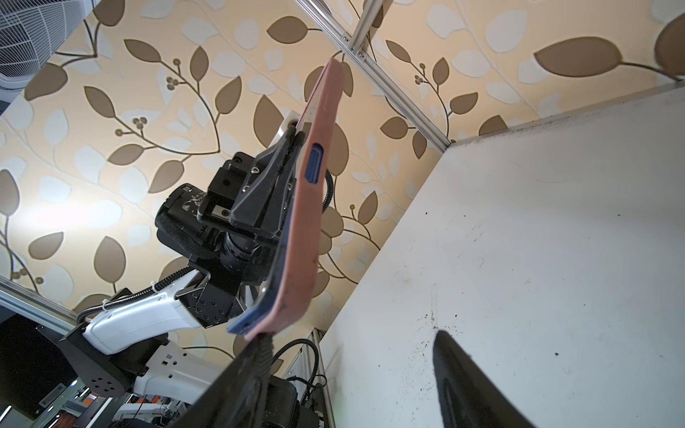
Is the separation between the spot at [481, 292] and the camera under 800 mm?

yes

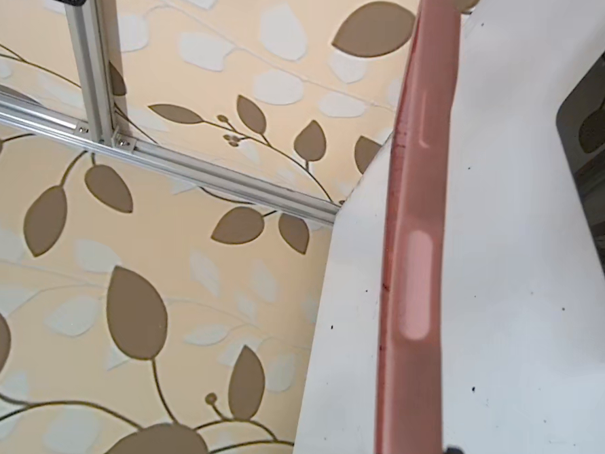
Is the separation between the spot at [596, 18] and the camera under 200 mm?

no

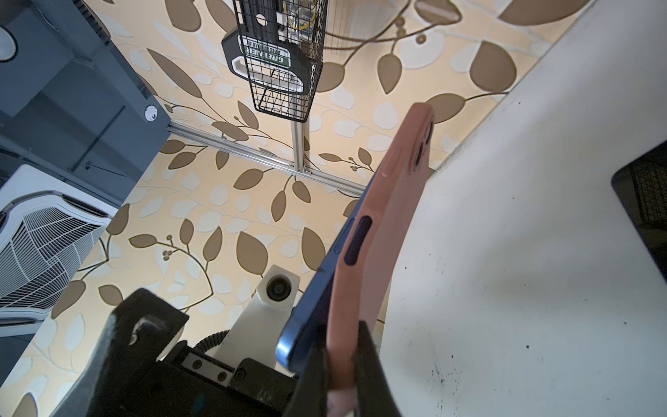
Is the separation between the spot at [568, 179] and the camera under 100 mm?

no

